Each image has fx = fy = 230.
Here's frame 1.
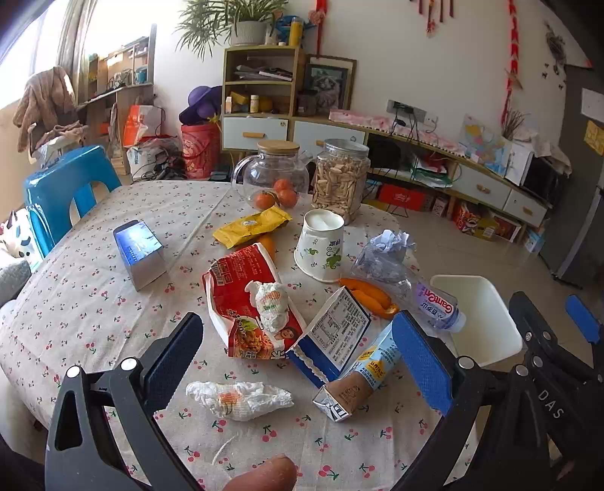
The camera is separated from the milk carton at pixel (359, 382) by 16.1 cm.
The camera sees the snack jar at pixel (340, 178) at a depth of 40.1 cm.
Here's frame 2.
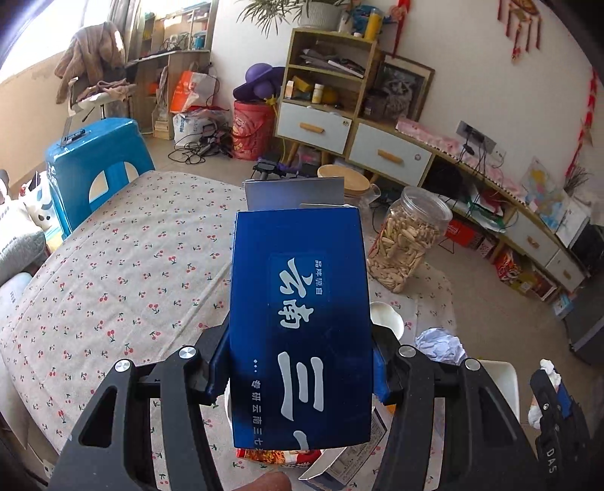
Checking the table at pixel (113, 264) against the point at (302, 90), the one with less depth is the table at pixel (113, 264).
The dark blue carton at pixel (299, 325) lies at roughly 8.5 cm from the camera.
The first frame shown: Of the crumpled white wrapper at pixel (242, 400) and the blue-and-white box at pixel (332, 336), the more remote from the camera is the blue-and-white box.
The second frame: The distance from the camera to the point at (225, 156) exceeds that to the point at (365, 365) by 122.4 cm.
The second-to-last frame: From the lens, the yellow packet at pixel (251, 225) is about 38.3 cm away.
